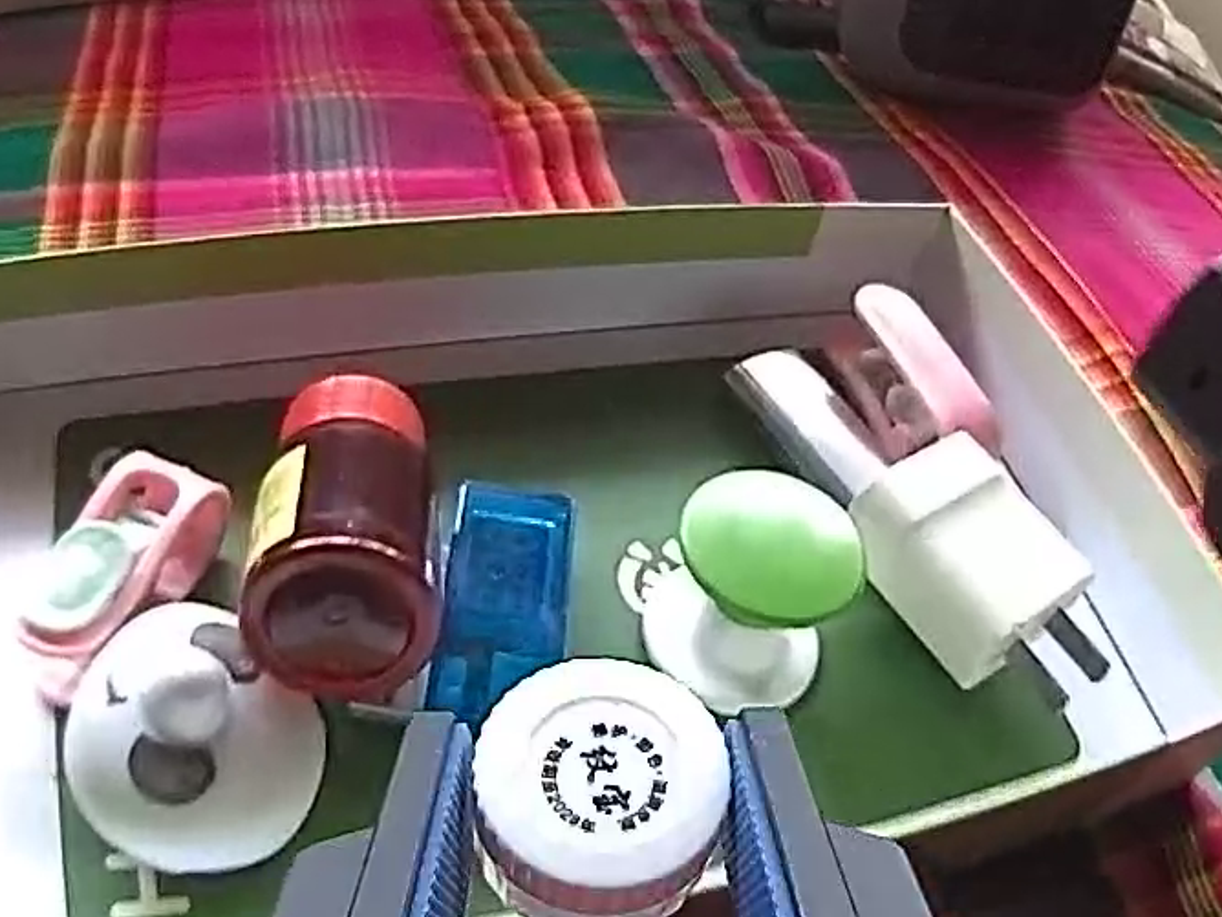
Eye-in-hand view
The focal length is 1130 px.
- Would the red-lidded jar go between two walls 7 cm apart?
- Yes.
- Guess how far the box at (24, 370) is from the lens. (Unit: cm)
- Its depth is about 22.1 cm.
